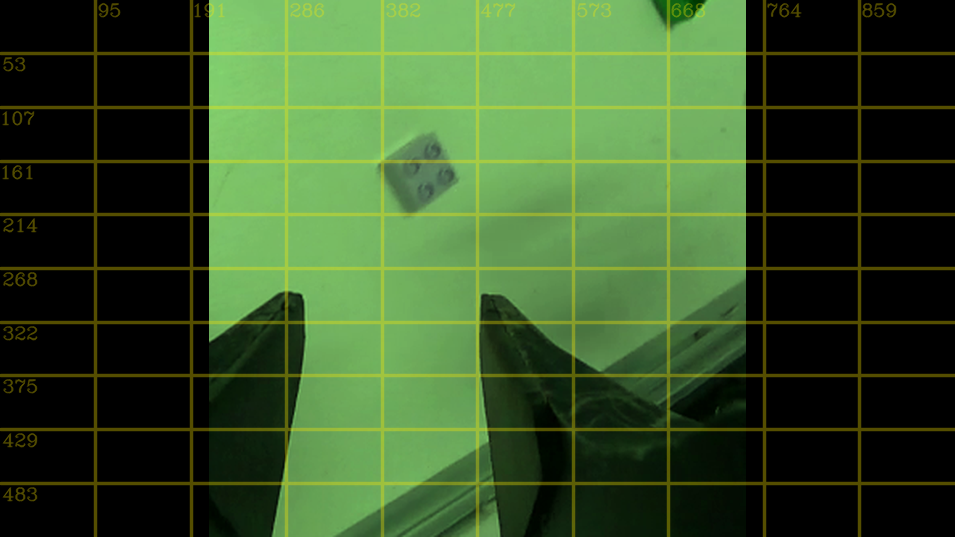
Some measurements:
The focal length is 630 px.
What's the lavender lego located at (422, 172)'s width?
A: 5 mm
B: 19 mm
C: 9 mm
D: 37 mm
D
